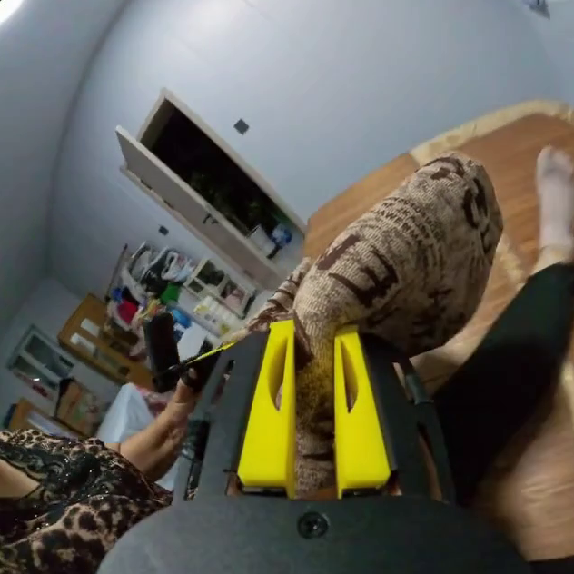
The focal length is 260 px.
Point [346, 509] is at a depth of 4 cm.
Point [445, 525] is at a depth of 3 cm.
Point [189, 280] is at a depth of 300 cm.
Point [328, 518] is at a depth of 4 cm.
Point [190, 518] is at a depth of 4 cm.
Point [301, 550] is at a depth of 3 cm.
